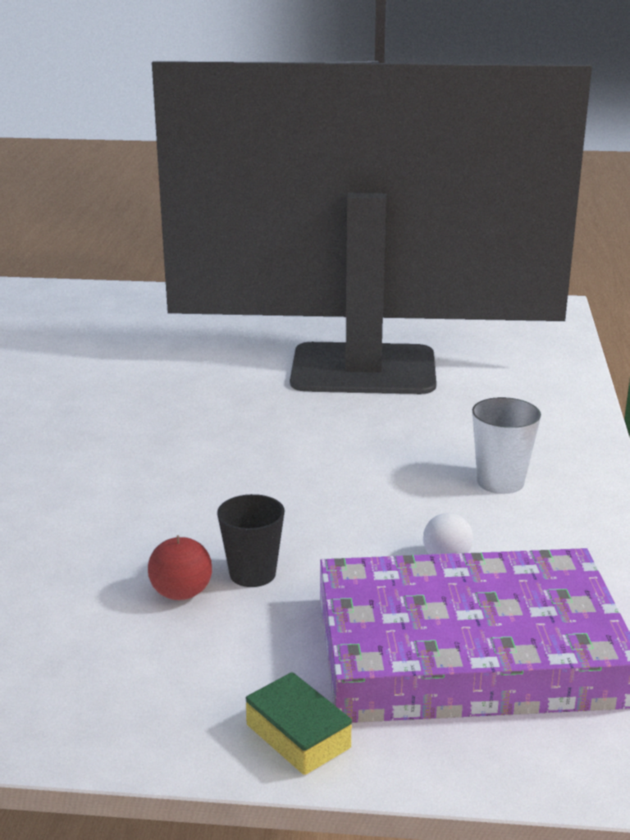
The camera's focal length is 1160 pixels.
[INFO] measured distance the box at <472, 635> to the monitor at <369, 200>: 2.4 ft
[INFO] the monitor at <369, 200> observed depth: 5.4 ft
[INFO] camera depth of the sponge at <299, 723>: 3.4 ft
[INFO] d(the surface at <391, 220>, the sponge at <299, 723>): 2.8 ft
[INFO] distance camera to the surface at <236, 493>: 4.8 ft
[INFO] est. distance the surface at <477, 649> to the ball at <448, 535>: 0.7 ft
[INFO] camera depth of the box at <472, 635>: 3.7 ft
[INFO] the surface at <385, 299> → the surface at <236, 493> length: 1.4 ft
